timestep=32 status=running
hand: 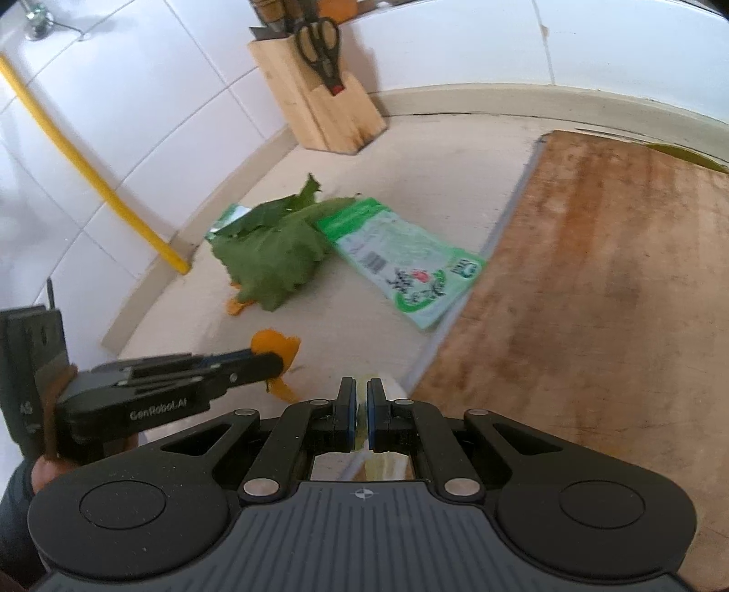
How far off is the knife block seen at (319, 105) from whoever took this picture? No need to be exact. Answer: 397 mm
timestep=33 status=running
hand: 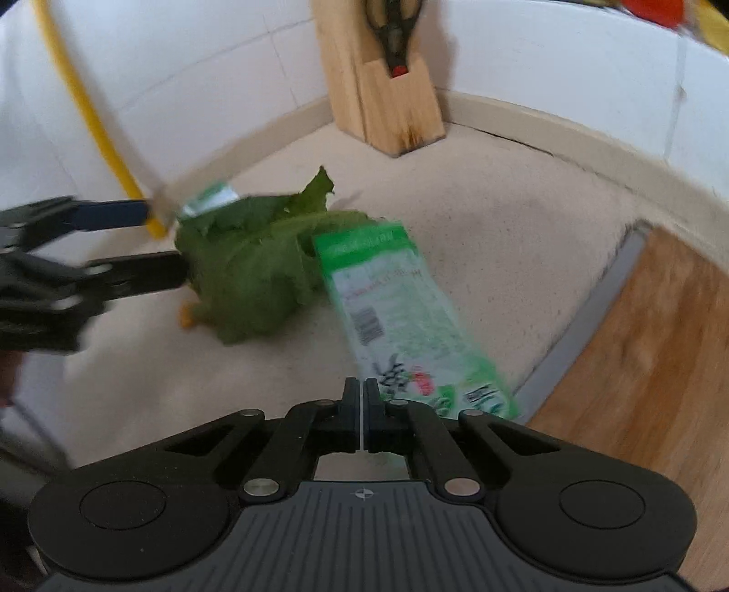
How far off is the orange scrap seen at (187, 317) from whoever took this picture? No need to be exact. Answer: 263 mm
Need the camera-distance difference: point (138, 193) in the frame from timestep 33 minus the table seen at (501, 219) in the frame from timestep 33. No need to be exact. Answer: 90 mm
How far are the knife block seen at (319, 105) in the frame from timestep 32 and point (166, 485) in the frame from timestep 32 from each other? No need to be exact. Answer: 464 mm
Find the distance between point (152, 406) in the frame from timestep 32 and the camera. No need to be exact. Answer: 148 mm
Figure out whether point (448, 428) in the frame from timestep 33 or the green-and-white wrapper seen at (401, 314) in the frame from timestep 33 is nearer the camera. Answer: point (448, 428) in the frame from timestep 33
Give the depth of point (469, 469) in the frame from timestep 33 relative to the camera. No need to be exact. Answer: 60 mm
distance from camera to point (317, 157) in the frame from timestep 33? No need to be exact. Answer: 395 mm
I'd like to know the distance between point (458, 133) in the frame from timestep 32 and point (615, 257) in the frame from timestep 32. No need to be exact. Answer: 274 mm
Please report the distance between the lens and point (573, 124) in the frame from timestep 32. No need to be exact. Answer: 296 mm
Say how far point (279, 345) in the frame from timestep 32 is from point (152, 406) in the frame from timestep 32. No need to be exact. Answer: 103 mm
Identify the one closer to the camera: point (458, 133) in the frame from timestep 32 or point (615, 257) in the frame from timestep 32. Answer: point (615, 257) in the frame from timestep 32
